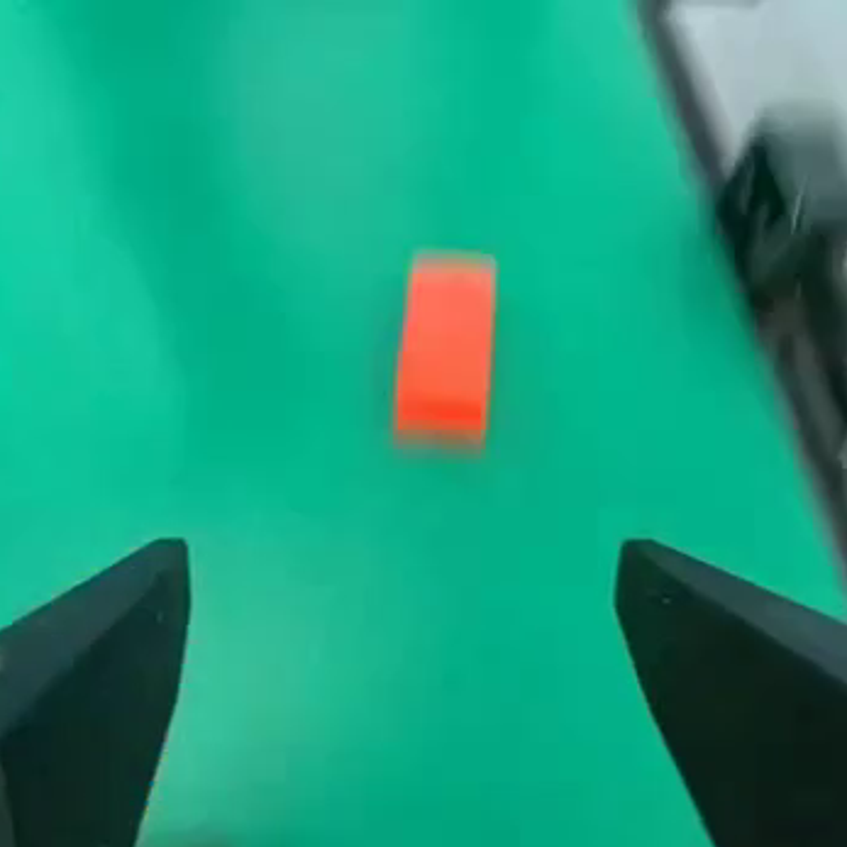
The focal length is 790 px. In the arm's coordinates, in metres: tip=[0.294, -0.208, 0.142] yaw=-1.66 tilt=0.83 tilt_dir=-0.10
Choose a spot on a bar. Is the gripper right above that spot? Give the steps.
Bar: pixel (445, 347)
Spot straight below the gripper: (355, 740)
Offset right in the image ≈ 0.033 m
Offset up in the image ≈ 0.128 m
Image right, in the arm's axes = (cos(yaw), sin(yaw)) = (cos(-1.66), sin(-1.66)) = (-0.089, -0.996)
Image up, in the arm's axes = (-sin(yaw), cos(yaw)) = (0.996, -0.089)
Move = offset right × image right + offset up × image up = 0.033 × (-0.089, -0.996) + 0.128 × (0.996, -0.089) = (0.125, -0.044) m
New position = tip + move = (0.294, -0.208) + (0.125, -0.044) = (0.419, -0.252) m
Length of the move = √(0.125² + (-0.044)²) = 0.133 m
Lined up (within 0.02 m)? 0.133 ≥ 0.02, so no
